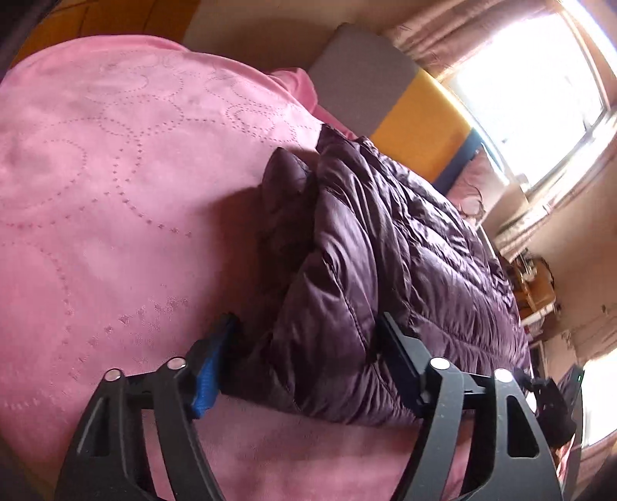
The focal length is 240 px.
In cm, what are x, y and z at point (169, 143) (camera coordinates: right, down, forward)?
(-12.5, -10.4, 16.9)

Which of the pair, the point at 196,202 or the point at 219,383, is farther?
the point at 196,202

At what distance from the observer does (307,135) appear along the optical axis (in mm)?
310

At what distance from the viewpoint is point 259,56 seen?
78.6 cm

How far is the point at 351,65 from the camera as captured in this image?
2.236ft

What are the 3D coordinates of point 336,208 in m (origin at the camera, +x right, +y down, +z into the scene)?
(0.014, -0.025, 0.118)

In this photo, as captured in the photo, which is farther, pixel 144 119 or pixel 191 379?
pixel 144 119

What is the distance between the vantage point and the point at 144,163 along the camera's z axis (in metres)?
0.145

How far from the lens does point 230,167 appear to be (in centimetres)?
19.2

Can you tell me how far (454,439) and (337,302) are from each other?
69mm

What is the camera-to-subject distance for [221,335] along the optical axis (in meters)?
0.093

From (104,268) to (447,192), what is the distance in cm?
122.4

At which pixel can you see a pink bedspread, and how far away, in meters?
[115,192], 0.120 meters

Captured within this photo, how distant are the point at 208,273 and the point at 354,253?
0.278ft

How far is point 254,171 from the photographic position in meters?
0.206

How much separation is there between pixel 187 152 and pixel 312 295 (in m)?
0.172

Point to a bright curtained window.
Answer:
[531,84]

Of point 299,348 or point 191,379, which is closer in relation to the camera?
point 191,379

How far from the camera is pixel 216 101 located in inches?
9.58
